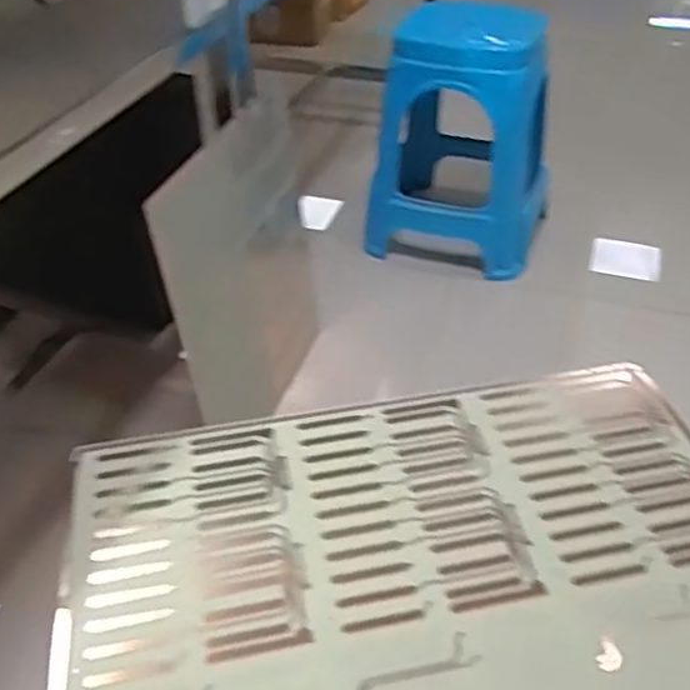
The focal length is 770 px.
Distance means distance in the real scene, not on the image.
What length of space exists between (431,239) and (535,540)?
3.748ft

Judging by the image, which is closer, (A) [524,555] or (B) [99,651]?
(B) [99,651]

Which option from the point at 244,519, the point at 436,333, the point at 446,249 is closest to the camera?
the point at 244,519

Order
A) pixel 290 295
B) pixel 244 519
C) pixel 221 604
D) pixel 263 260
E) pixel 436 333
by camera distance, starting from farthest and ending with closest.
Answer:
pixel 436 333
pixel 290 295
pixel 263 260
pixel 244 519
pixel 221 604

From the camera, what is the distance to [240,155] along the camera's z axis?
1.07m

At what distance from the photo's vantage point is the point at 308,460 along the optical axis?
1.979 feet

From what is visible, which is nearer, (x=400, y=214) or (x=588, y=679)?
(x=588, y=679)

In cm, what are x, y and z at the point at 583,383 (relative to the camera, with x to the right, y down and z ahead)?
(20.9, 3.3, 66.7)

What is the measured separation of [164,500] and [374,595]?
17.5 centimetres

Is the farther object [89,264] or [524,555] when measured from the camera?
[89,264]

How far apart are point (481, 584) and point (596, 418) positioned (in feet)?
0.64

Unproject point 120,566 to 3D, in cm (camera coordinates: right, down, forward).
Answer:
(-15.4, 15.2, 52.9)

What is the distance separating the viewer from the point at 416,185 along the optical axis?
6.224 ft

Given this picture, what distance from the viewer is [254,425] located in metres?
0.64

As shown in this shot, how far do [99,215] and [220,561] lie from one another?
0.88 meters

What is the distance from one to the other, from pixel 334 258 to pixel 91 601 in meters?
1.18

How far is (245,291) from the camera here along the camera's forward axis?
1126 millimetres

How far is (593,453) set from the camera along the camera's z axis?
0.60 meters

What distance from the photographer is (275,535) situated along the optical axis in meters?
0.55

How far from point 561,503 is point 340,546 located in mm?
167

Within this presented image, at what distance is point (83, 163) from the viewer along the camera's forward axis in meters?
1.22

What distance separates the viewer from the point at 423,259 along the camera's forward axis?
1659mm

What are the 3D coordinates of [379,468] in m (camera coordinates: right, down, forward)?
(0.027, 0.096, 0.597)
